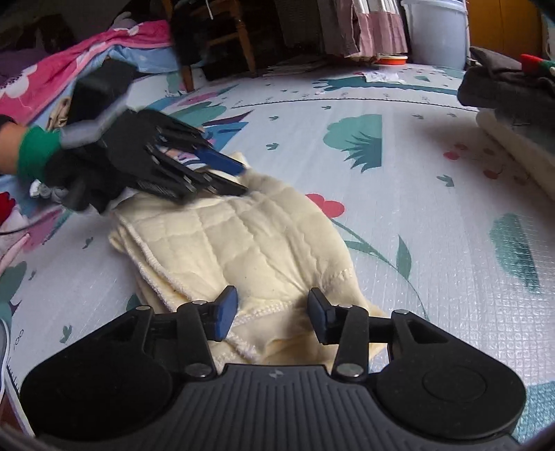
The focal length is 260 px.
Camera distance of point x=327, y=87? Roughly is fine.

24 in, roughly.

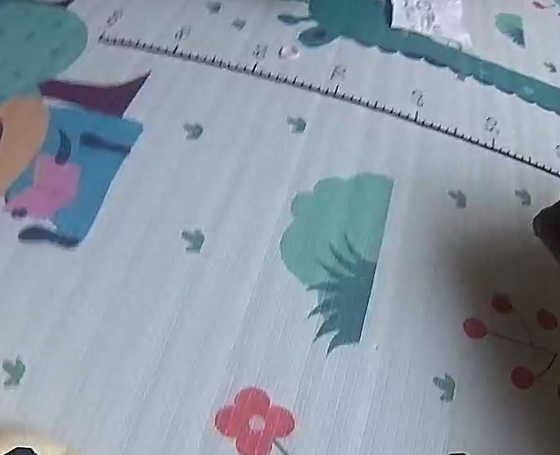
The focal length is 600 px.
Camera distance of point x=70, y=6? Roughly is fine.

30 in, roughly.

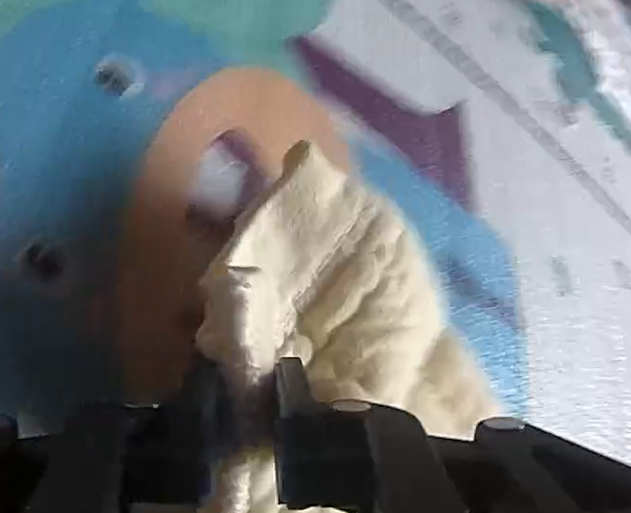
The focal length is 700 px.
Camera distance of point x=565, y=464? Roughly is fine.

3 in, roughly.

